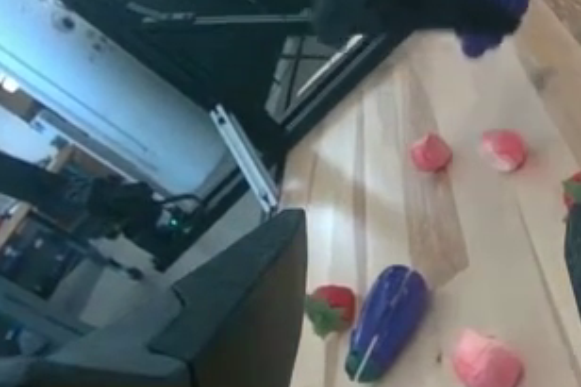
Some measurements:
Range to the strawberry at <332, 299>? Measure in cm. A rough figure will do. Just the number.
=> 43
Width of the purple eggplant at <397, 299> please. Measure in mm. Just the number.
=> 33
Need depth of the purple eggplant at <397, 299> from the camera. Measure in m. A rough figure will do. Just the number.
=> 0.37
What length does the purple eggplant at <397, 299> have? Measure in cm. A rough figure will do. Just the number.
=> 7
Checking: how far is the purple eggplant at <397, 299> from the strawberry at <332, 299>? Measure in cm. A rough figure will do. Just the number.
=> 8
